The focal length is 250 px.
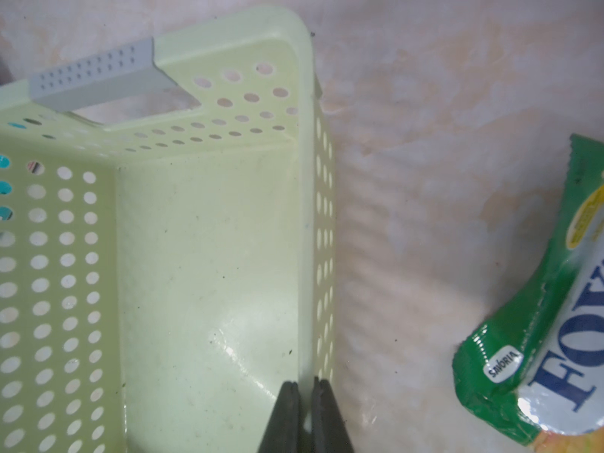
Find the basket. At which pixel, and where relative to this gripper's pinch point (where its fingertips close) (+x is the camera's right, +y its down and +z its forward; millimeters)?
(41,274), offset (-185, -24, 88)

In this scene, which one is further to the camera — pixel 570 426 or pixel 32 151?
pixel 32 151

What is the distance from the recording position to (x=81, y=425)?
0.631ft

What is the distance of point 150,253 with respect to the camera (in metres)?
0.209

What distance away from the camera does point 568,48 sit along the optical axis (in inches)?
4.99

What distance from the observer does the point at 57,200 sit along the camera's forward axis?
0.188m

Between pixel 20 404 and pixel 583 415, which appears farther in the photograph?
pixel 20 404

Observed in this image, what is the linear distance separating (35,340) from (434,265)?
0.881ft

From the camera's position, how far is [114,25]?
233 millimetres

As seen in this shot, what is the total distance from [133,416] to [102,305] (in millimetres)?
96

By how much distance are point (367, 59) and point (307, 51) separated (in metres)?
0.094

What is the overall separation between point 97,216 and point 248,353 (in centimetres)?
16.0

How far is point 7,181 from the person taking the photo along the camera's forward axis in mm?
167

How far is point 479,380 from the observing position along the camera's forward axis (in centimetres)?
13.0

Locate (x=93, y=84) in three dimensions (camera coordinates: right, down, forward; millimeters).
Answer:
(-86, -54, 110)

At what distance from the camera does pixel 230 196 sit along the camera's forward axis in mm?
182

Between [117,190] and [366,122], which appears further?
[117,190]

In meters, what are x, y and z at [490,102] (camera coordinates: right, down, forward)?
(0.101, -0.061, 0.137)
